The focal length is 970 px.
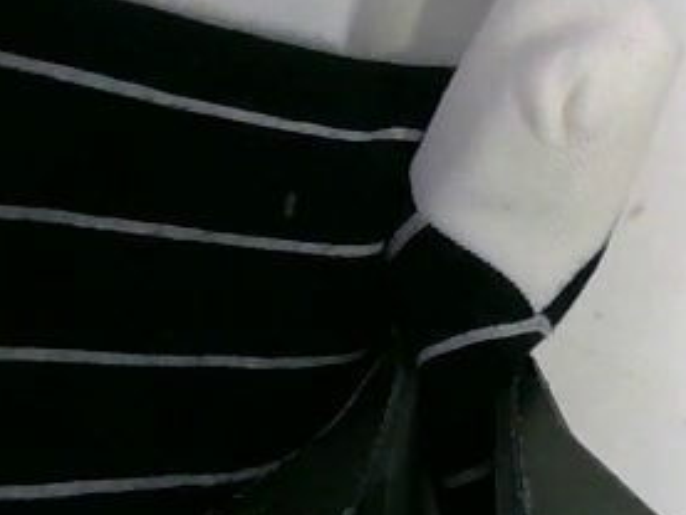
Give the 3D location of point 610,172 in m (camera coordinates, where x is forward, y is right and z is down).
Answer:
(0.122, 0.035, -0.011)

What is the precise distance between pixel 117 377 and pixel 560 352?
79mm

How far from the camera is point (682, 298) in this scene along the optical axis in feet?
0.592

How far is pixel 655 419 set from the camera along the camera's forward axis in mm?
186

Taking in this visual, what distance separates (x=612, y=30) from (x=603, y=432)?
0.091m

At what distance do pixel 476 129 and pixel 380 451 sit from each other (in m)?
0.044

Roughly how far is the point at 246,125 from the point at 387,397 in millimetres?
39

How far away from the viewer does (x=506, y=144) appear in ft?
0.397

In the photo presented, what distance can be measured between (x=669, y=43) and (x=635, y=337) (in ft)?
0.242

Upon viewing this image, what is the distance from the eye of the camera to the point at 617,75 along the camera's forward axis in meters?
0.116

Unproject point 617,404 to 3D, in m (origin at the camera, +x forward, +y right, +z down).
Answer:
(0.180, 0.052, 0.028)

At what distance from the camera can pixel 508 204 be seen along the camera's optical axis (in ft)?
0.408

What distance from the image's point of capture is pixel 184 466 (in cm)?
13.2

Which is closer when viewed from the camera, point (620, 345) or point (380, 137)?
point (380, 137)

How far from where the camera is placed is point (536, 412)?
0.368 feet

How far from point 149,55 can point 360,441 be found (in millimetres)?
54

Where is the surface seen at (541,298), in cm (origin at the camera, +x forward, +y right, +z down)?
(13.1, 2.7, 0.6)

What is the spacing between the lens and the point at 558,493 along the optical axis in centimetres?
8.8

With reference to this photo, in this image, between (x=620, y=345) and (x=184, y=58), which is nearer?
(x=184, y=58)

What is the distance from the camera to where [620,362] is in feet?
0.582

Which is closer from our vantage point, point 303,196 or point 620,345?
point 303,196
